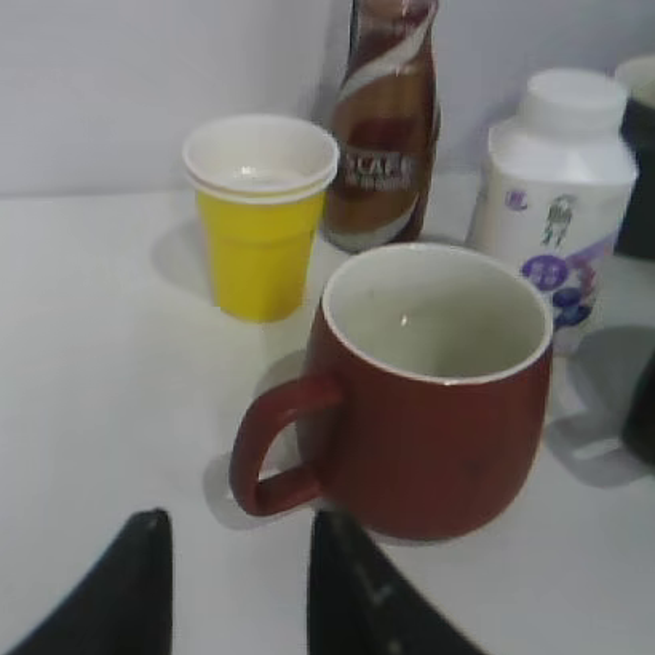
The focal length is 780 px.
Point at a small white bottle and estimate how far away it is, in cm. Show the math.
Pixel: (551, 192)
Edge pixels: (483, 179), (621, 216)
Size in the image = √((621 - 483)² + (216 - 179)²) = 143 px
Physical size ≈ 5.7 cm
Distance = focal length · physical size / size in the image = 780 · 5.7 / 143 = 31.1 cm
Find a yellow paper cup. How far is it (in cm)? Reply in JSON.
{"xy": [259, 214], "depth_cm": 34.5}
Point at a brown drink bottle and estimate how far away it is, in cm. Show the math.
Pixel: (384, 120)
Edge pixels: (329, 123), (437, 129)
Size in the image = √((437 - 329)² + (129 - 123)²) = 108 px
Physical size ≈ 5.4 cm
Distance = focal length · physical size / size in the image = 780 · 5.4 / 108 = 39.0 cm
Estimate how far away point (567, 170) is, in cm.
31.5
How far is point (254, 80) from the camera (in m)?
0.46
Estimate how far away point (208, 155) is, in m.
0.38
